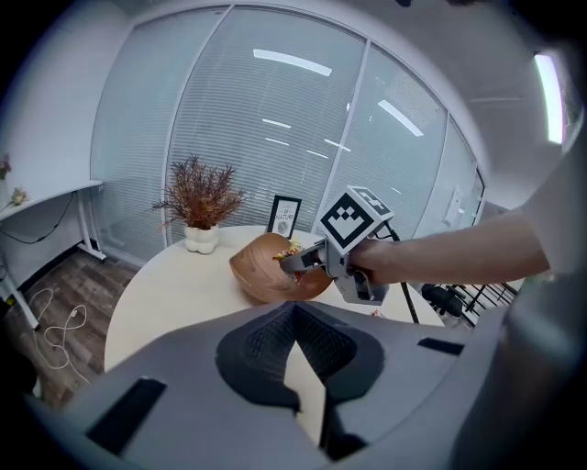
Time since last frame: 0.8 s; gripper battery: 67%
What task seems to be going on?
Using a hand-held gripper at a wooden bowl

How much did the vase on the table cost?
Can't tell from the photo.

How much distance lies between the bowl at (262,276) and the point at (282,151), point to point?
about 0.736 metres

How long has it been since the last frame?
0.8 s

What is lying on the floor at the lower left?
A white cable

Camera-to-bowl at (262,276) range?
about 0.353 metres

